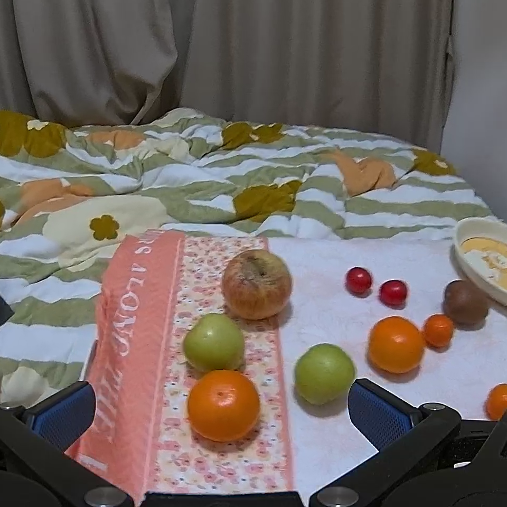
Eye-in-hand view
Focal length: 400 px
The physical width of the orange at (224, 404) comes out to 5.6 centimetres.
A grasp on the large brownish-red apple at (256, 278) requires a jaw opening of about 6.8 centimetres.
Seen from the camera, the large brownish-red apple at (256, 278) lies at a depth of 37.7 centimetres.
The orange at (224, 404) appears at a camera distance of 28.8 centimetres.
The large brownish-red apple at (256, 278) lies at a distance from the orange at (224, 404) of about 13.6 centimetres.
